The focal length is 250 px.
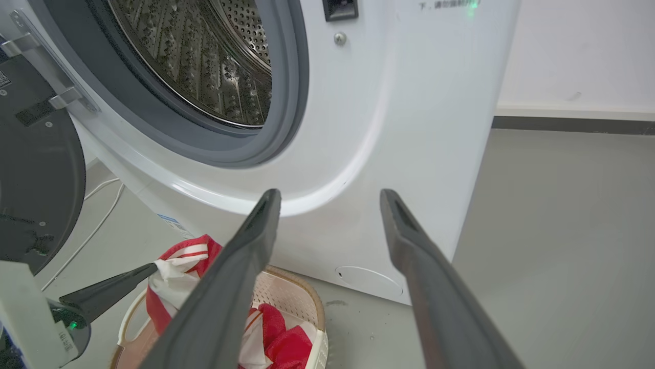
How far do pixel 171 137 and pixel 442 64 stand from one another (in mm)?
359

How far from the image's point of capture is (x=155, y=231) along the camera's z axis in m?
0.769

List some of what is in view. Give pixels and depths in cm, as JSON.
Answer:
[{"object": "washing machine", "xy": [409, 102], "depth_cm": 17.3}, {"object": "clothes", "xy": [176, 264], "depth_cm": 28.3}]

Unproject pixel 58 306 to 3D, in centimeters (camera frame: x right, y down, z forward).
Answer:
(-25.9, 12.1, 22.8)

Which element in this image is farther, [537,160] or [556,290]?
[537,160]

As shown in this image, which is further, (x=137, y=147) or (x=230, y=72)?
(x=230, y=72)

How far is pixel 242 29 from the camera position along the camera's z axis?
0.629m

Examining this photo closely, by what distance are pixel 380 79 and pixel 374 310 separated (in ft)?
1.427

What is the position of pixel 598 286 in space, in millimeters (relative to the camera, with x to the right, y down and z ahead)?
(478, 185, 412)

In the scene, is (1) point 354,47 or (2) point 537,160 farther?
(2) point 537,160

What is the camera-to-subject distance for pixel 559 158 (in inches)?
24.68

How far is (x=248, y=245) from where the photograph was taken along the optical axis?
0.081 meters

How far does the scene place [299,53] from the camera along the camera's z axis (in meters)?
0.199

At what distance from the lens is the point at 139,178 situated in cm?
45.2

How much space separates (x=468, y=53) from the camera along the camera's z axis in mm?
141

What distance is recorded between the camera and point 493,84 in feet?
0.483

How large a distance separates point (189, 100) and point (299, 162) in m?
0.270

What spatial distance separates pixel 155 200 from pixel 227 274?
21.10 inches
